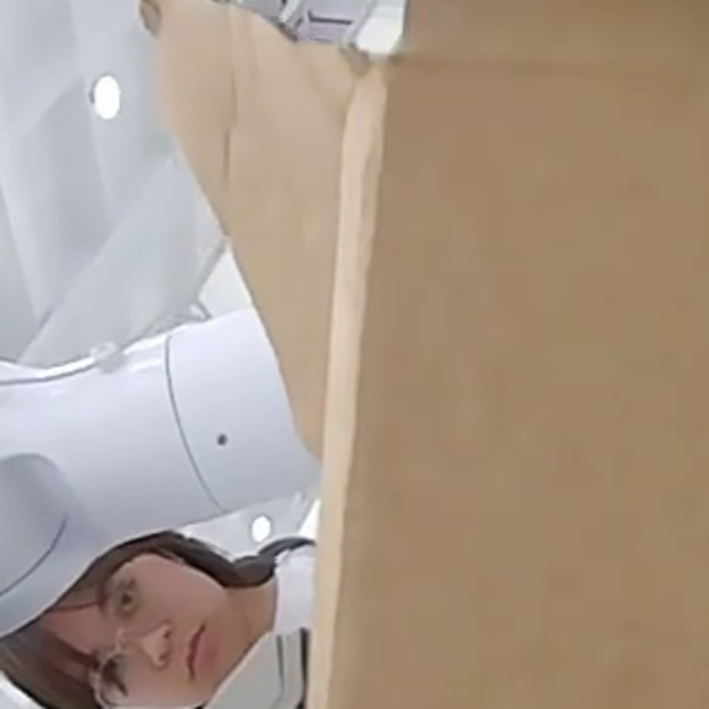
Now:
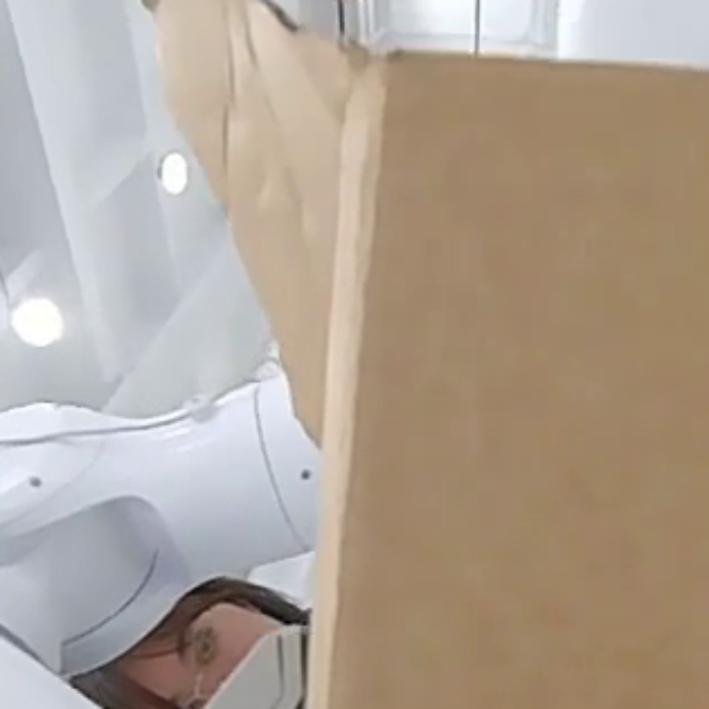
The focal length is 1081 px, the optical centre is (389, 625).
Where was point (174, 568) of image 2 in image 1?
[86, 529]
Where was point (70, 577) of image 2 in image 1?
out of view
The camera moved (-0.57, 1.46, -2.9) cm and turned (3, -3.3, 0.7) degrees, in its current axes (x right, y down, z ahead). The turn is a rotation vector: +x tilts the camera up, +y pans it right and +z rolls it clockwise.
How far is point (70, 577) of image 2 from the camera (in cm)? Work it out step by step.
Match in image 1: out of view, so can't triangulate
Depth by eye: about 53.3 cm
